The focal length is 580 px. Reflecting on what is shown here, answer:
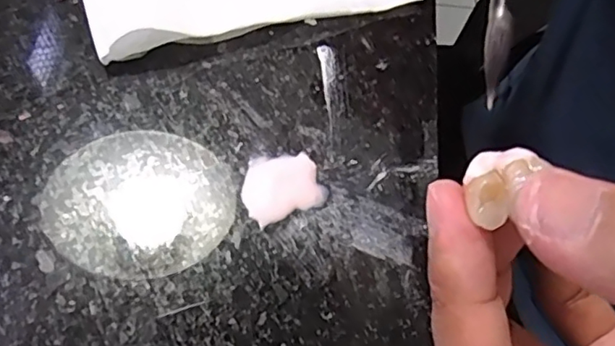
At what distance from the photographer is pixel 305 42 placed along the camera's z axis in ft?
0.522

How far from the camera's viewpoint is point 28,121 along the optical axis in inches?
5.58

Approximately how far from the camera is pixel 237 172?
0.139 m

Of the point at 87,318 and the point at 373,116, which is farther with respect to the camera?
the point at 373,116

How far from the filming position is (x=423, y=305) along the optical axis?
0.126m

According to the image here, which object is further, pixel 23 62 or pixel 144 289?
pixel 23 62

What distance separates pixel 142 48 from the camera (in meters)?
0.149

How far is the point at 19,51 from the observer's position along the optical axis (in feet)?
0.497

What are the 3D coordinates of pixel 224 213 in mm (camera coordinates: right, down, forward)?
(-19, 9, 134)

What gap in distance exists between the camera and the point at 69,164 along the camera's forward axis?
0.137 m

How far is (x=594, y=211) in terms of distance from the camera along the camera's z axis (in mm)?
103

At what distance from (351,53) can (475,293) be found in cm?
7.5

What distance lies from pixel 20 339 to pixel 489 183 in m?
0.100

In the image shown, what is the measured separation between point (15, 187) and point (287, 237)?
65 millimetres

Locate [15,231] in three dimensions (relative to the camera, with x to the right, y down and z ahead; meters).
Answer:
(-0.066, 0.013, 0.128)

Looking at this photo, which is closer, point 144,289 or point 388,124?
point 144,289

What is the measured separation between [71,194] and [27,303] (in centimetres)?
2.6

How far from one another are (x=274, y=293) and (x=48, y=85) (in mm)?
80

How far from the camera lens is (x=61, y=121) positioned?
14.3 centimetres

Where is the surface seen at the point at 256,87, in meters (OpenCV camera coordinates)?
(-0.013, -0.022, 0.151)
